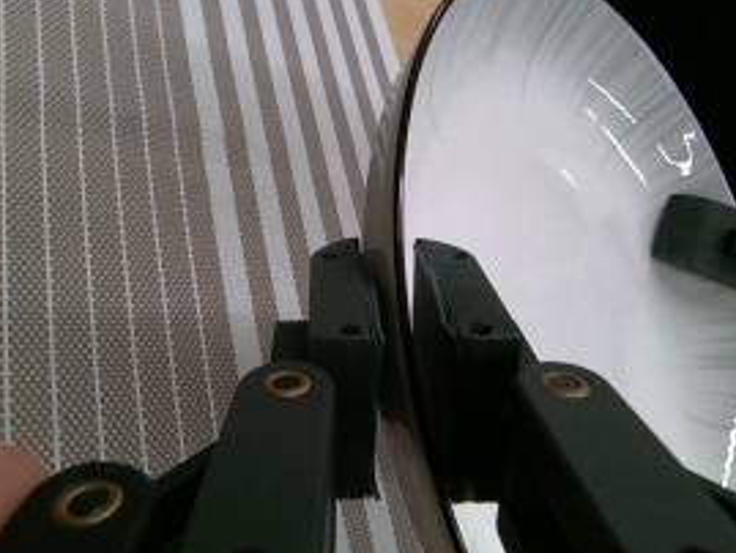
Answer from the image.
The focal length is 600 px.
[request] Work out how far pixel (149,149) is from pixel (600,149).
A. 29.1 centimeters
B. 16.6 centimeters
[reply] B
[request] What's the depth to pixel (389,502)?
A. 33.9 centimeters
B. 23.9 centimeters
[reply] B
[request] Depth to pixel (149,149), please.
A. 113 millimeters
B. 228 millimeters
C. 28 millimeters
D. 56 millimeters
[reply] B
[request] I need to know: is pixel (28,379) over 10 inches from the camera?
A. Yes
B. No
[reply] B
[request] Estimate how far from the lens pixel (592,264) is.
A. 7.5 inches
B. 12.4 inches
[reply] A
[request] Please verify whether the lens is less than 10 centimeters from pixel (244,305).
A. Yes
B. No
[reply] B
